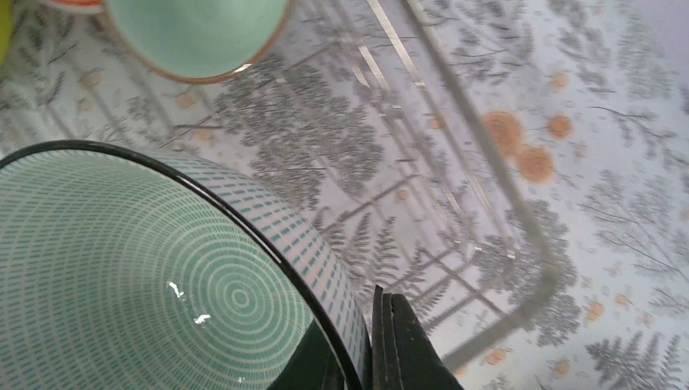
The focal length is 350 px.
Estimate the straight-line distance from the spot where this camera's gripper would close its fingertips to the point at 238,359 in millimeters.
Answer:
58

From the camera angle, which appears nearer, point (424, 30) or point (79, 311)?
point (79, 311)

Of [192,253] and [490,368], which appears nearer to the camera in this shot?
[192,253]

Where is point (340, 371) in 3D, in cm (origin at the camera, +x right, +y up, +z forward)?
(-0.1, -3.0, 6.0)

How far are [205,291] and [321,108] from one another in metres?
0.179

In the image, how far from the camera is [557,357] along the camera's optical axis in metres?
0.304

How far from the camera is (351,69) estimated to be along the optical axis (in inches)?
10.66

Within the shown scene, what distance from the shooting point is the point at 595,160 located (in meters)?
0.296

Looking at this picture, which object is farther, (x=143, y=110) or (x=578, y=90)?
(x=578, y=90)

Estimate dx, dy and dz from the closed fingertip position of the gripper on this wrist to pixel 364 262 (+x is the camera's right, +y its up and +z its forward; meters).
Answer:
(0.013, -0.018, 0.186)

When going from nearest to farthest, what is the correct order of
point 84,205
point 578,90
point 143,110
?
point 84,205
point 143,110
point 578,90

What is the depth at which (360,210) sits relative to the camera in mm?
278

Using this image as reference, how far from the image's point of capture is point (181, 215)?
115 mm

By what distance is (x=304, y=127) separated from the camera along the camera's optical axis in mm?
270

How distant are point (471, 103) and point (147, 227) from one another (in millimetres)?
252

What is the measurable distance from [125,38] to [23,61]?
0.399 feet

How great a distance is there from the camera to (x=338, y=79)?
0.887ft

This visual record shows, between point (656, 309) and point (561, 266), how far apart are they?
0.102 metres

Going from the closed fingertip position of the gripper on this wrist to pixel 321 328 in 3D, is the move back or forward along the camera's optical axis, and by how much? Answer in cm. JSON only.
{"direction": "back", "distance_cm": 2.9}

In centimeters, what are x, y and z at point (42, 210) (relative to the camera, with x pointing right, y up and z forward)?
(-8.4, -0.4, 9.5)

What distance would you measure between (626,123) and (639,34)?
7.5 cm

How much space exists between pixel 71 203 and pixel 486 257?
279mm

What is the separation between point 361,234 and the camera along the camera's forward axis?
28.0 centimetres

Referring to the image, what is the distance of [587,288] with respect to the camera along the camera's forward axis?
303 mm

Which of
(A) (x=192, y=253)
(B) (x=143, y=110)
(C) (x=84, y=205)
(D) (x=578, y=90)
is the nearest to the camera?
(C) (x=84, y=205)

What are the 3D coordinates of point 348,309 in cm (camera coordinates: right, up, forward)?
(0.1, -2.5, 7.7)

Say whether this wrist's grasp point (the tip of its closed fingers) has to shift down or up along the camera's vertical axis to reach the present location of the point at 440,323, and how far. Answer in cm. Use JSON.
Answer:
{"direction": "down", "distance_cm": 7.1}
